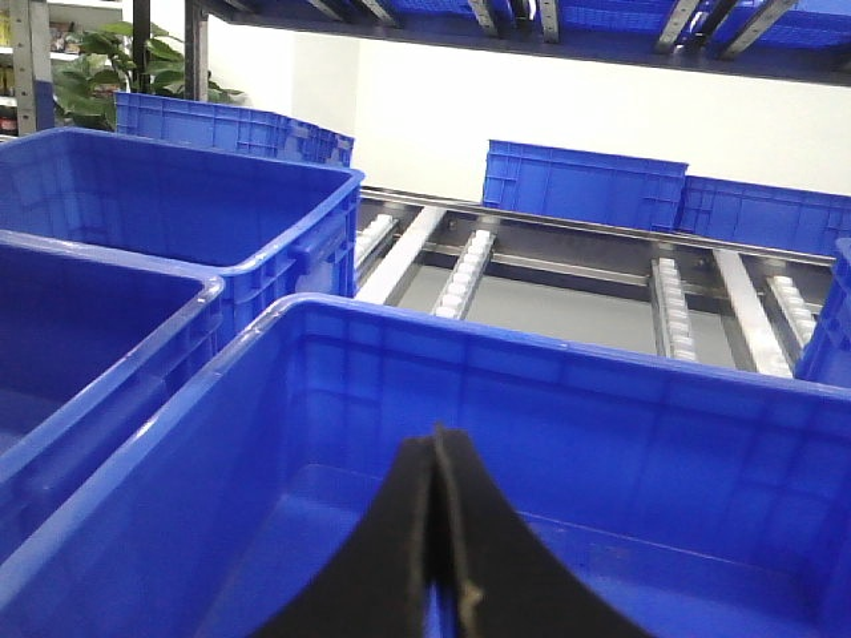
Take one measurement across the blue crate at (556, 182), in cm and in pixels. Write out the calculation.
Actual span: about 42.1 cm
Edges: (485, 174), (679, 198)
Span in the image = sqrt((679 - 485)^2 + (198 - 174)^2) = 195 px
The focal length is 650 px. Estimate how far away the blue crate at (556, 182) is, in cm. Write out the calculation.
Distance from the camera = focal length * actual span / span in the image = 650 * 42.1 / 195 = 140.3 cm
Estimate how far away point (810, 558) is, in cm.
47.1
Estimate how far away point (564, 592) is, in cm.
6.8
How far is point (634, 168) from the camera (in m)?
1.42
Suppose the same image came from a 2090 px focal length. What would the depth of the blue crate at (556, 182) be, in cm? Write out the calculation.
Distance from the camera = focal length * actual span / span in the image = 2090 * 42.1 / 195 = 451.2 cm
